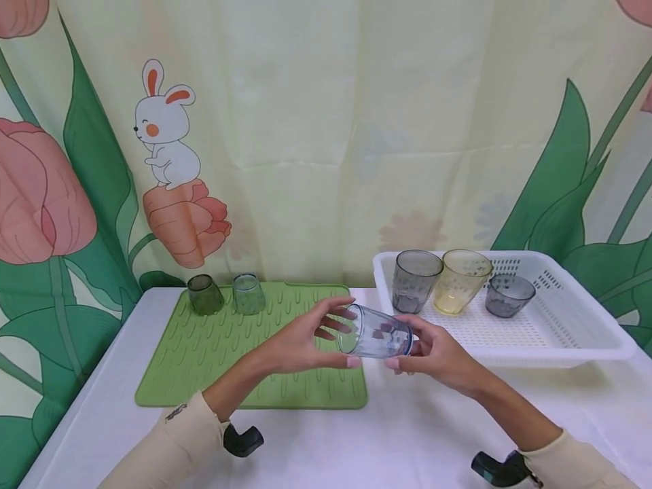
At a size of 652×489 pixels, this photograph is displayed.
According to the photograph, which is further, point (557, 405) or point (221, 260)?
point (221, 260)

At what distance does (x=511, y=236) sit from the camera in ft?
2.480

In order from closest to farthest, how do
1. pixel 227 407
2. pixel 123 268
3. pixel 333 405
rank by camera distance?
pixel 227 407 < pixel 333 405 < pixel 123 268

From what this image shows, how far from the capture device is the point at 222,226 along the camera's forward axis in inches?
28.65

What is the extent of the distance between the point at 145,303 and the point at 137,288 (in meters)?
0.059

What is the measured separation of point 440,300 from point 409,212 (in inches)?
8.43

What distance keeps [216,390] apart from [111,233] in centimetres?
53.3

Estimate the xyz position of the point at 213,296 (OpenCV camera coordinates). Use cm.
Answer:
(-25.4, 13.1, 68.7)

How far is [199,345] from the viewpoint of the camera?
2.006 feet

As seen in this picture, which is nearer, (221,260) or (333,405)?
(333,405)

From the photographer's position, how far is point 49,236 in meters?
0.518

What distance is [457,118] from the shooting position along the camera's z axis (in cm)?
59.2

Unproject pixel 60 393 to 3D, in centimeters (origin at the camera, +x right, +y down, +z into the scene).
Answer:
(-46.8, 29.1, 50.3)

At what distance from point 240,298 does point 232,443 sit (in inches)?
14.27

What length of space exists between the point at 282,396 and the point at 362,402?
0.133 metres

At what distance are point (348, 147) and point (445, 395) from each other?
0.503 m

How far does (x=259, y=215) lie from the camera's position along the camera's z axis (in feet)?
2.238

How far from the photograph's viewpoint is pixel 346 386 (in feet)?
1.805

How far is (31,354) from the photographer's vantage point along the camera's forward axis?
0.465m

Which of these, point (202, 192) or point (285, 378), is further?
point (202, 192)

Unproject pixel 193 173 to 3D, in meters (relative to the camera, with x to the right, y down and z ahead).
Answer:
(-0.276, -0.165, 0.634)

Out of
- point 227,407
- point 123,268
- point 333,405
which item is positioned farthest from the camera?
point 123,268

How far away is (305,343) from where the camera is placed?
0.396 m
